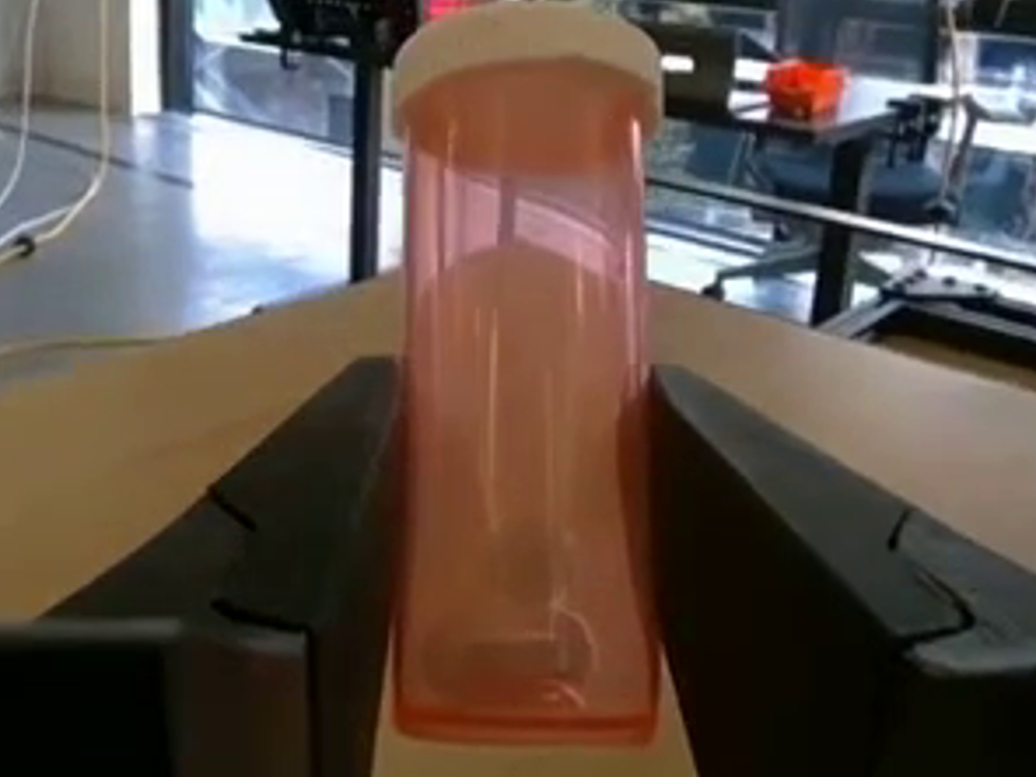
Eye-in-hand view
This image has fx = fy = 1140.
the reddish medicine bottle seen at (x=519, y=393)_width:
22 mm
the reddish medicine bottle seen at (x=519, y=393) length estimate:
66 mm
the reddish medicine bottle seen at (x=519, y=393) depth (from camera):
98 mm
